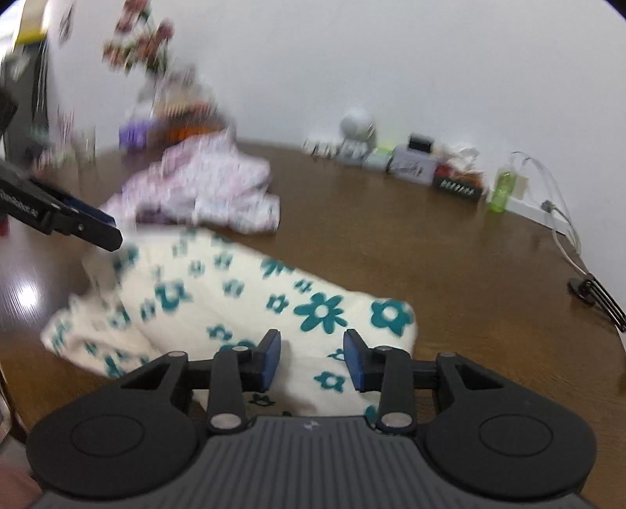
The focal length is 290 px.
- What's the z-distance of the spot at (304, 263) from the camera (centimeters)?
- Roughly 30.5 centimeters.
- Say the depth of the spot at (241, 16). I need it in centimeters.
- Roughly 64.1 centimeters.
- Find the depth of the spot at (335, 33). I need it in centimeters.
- Roughly 57.8 centimeters.
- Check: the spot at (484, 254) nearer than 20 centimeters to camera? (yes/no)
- No.
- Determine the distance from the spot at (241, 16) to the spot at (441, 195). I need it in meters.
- Roughly 0.793 meters.
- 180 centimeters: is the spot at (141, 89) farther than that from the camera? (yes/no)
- No.
